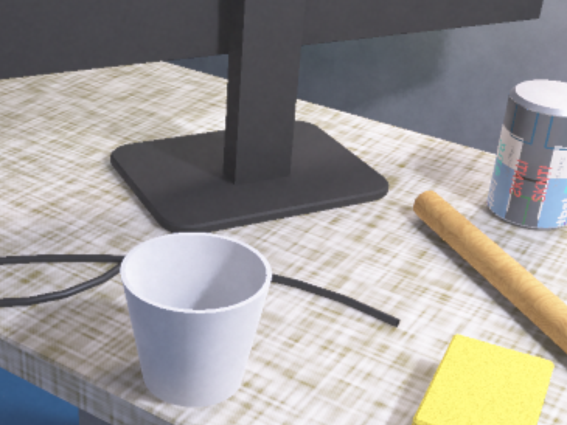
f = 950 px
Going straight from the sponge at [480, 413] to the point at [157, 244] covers 0.222 m.
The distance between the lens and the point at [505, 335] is 0.679 m.
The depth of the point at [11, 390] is 1.870 m.
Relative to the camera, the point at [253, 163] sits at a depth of 0.831 m.
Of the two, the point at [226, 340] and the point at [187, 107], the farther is the point at [187, 107].
